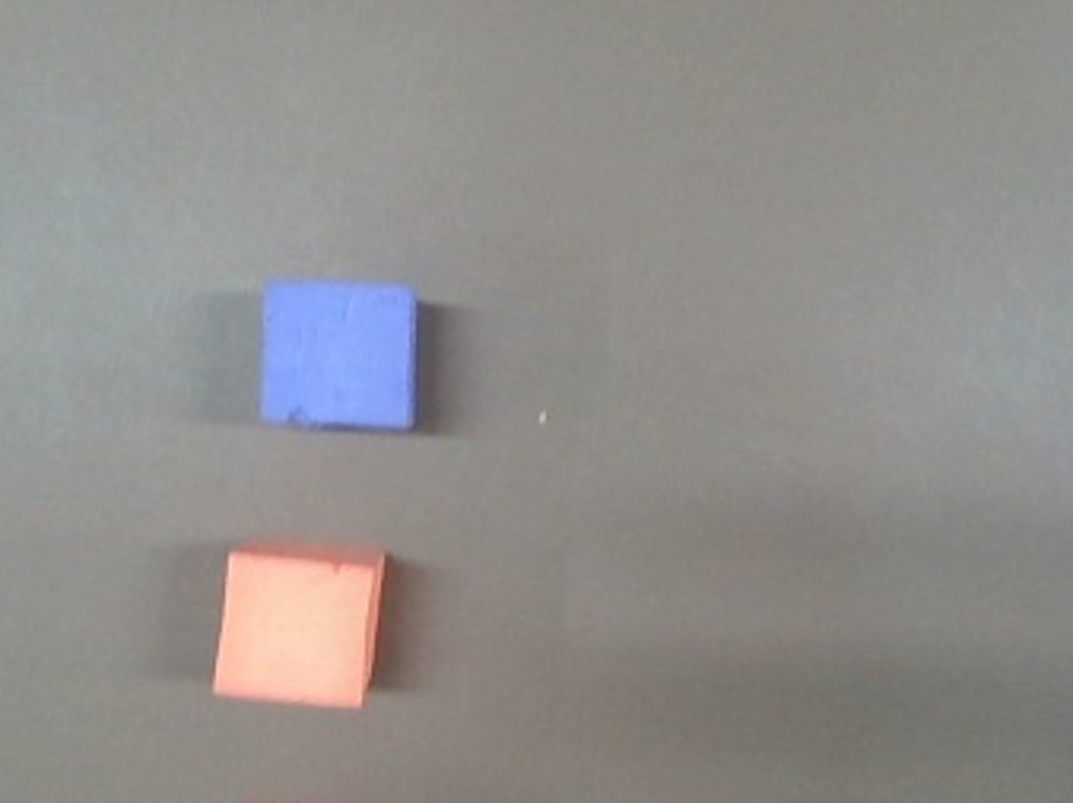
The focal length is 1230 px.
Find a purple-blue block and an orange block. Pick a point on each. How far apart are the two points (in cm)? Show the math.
Purple-blue block: at (338, 334), depth ≈ 50.8 cm
Orange block: at (299, 604), depth ≈ 51.5 cm
Difference in the image plane ≈ 11.3 cm
Depth difference = 51.5 − 50.8 = 0.7 cm
Straight-line distance = √(difference in the image plane² + depth difference²) = √(11.3² + 0.7²) = 11.3 cm
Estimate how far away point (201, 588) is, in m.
0.567
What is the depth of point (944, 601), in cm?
59.7
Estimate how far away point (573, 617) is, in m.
0.583
